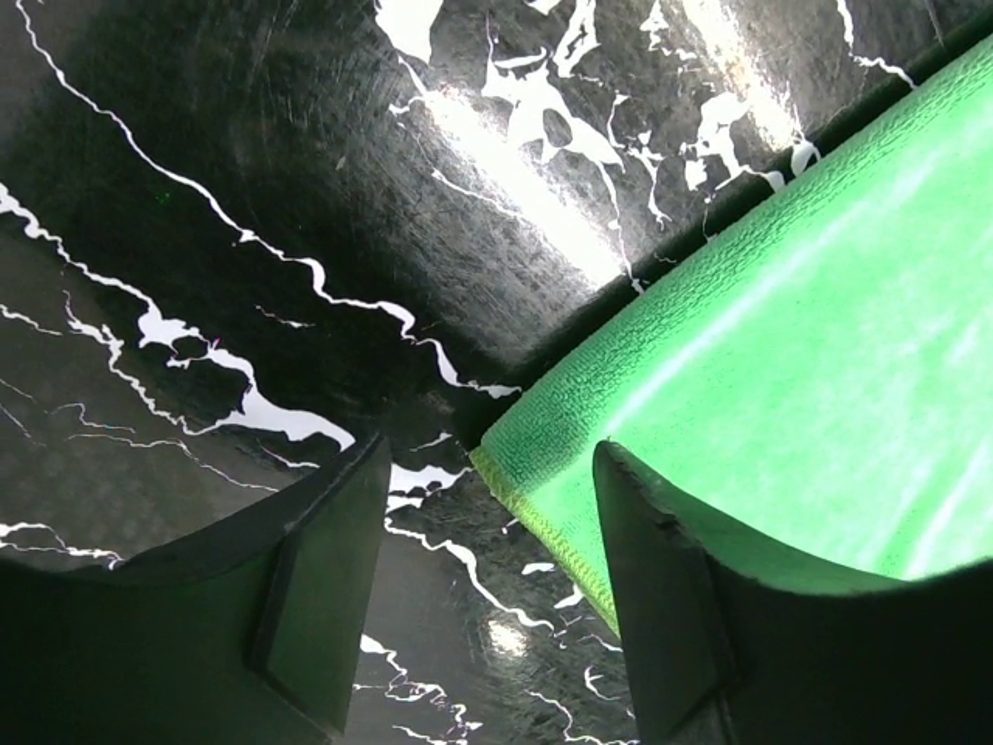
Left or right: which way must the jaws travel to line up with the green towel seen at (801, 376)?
right
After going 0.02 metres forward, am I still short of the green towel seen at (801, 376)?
yes
